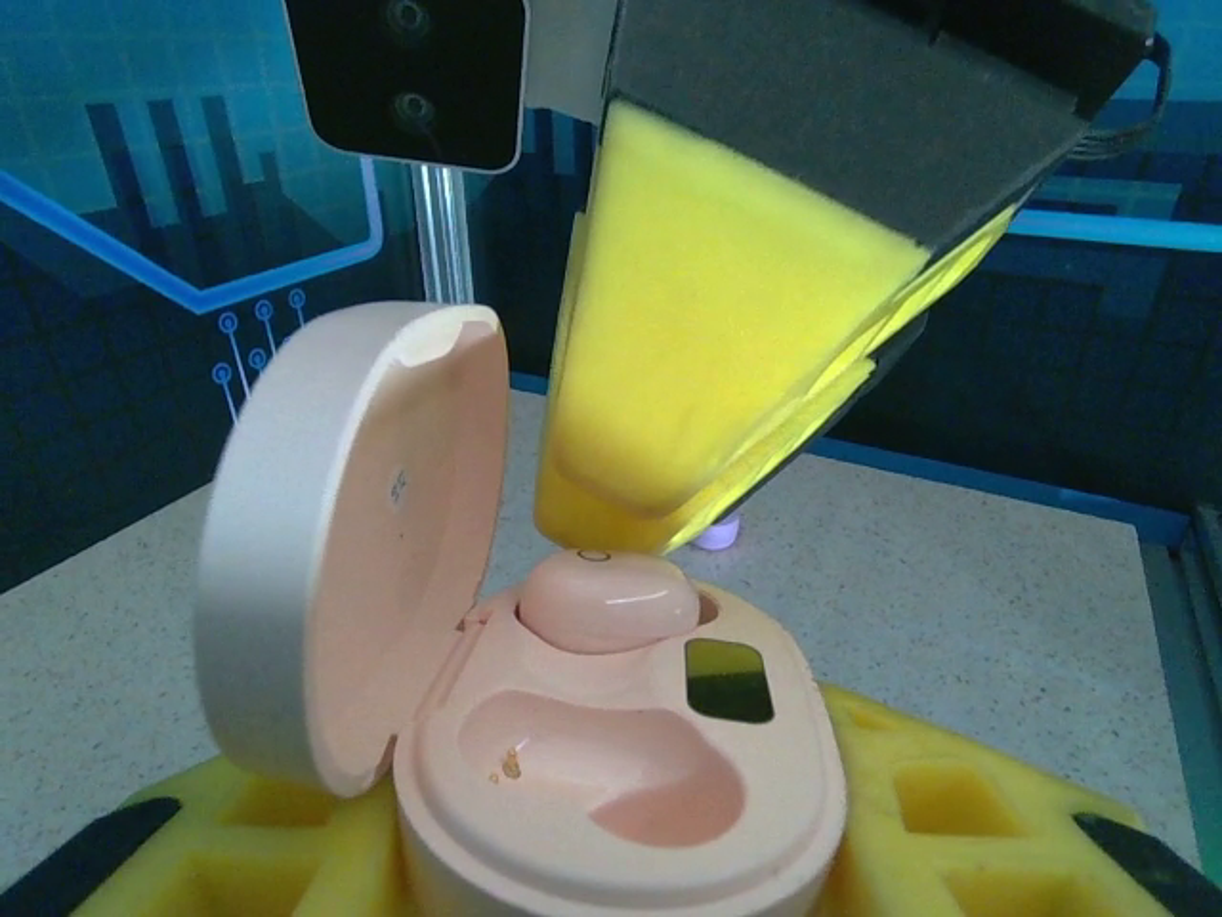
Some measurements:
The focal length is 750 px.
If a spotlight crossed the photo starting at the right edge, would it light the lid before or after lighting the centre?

after

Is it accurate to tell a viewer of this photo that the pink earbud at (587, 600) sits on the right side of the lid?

yes

